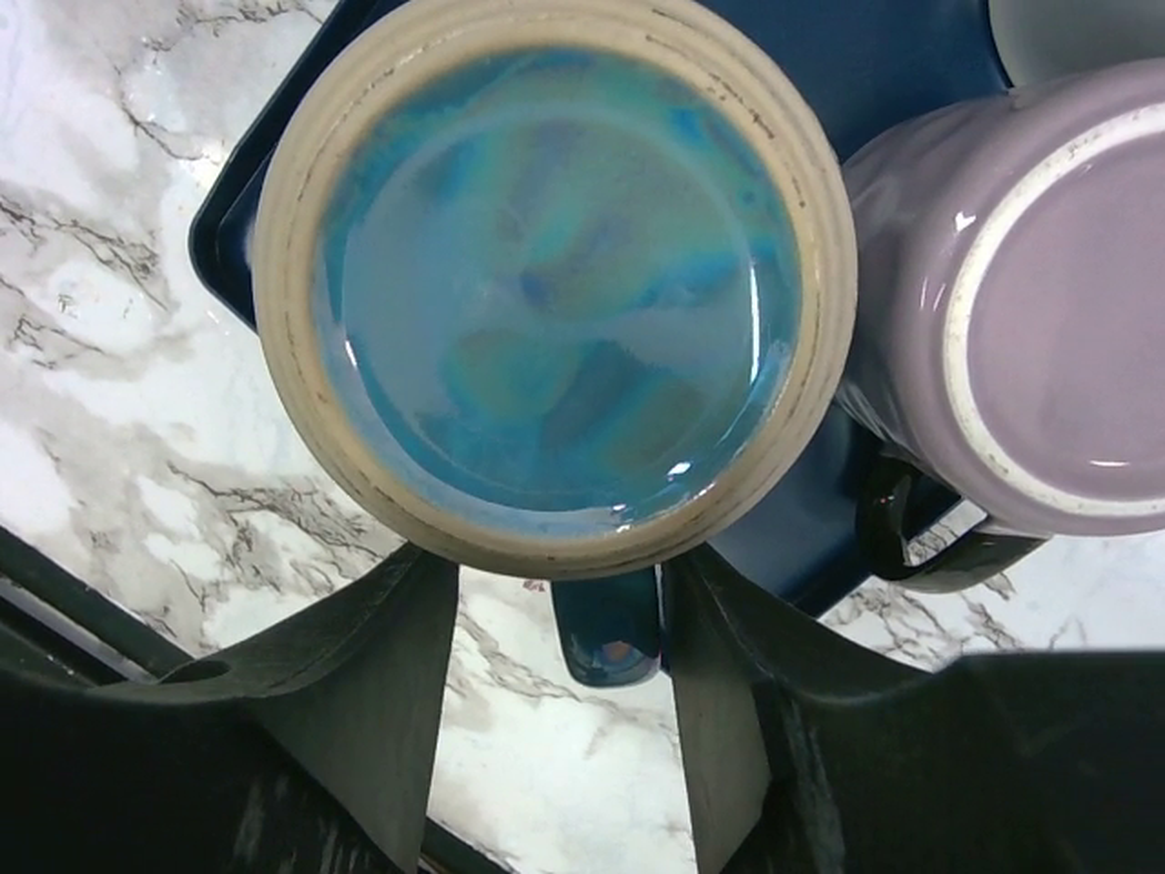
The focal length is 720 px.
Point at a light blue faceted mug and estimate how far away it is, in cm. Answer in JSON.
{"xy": [556, 281], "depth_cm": 10.3}
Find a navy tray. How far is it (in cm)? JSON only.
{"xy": [871, 64], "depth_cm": 18.5}
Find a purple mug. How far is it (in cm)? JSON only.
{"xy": [1005, 368], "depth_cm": 12.3}
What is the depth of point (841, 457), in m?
0.217
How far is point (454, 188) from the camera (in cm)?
10.0
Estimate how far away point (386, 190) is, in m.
0.099
